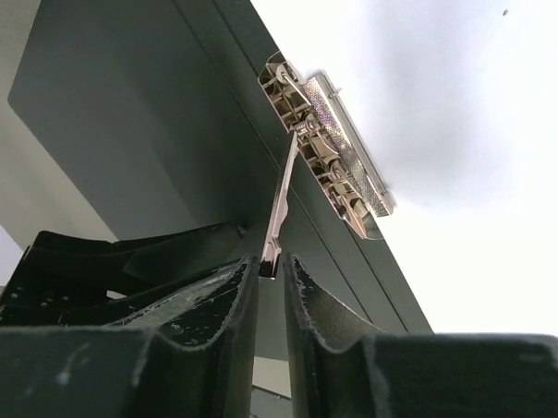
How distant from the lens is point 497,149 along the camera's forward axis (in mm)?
128

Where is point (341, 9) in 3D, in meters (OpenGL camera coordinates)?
(0.023, 0.072, -0.130)

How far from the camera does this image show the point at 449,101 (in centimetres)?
12.8

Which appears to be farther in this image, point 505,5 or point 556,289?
point 556,289

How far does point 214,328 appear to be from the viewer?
2.90 inches

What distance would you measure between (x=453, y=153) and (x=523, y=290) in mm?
70

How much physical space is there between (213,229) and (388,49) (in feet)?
0.47

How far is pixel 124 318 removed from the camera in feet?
0.55

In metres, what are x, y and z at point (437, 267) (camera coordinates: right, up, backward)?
(0.076, -0.028, -0.172)

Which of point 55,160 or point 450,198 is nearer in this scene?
point 450,198

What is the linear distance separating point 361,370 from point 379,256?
16.0 centimetres

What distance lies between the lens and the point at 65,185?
14.00 inches

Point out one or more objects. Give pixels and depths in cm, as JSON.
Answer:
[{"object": "metal clip", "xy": [332, 147], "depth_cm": 16.0}]

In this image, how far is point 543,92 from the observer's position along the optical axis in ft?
0.37

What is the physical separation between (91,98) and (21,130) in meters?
0.15

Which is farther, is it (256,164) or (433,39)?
(256,164)

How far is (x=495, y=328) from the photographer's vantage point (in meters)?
0.17

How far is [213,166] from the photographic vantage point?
0.715 ft
